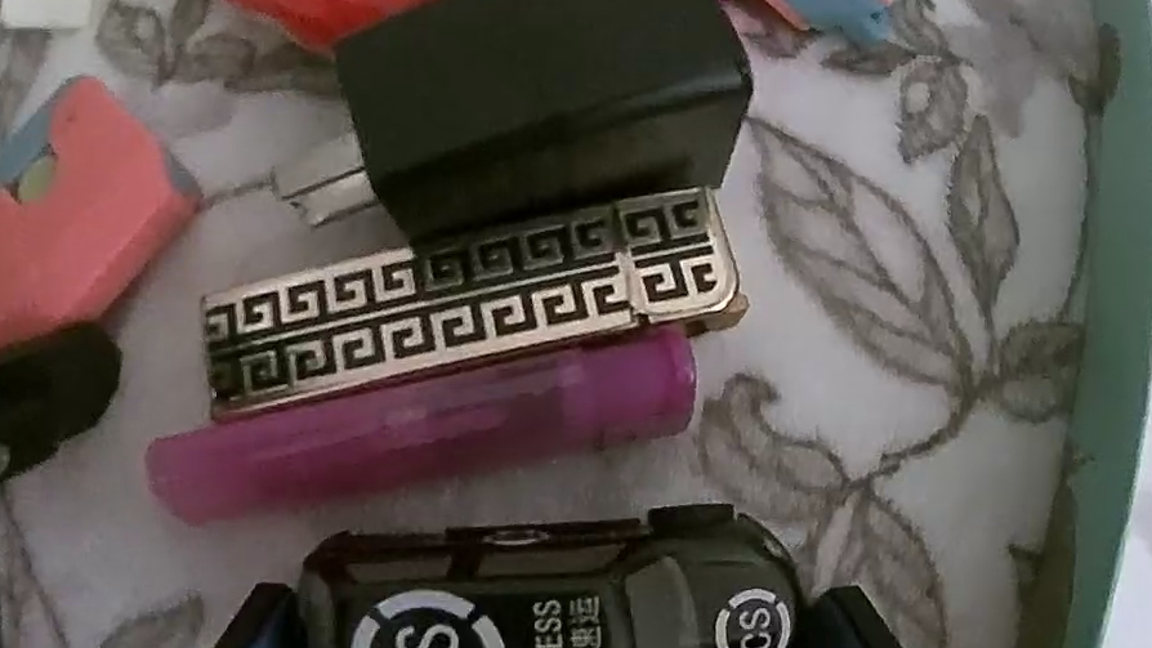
width of the purple lighter at (419, 436): 0.6 in.
the black plug adapter at (548, 93) compared to the teal tray at (1113, 195), nearer: The black plug adapter.
the patterned metal case at (472, 299) width: 0.7 in.
the black toy car at (548, 640) distance from lens: 3.6 in.
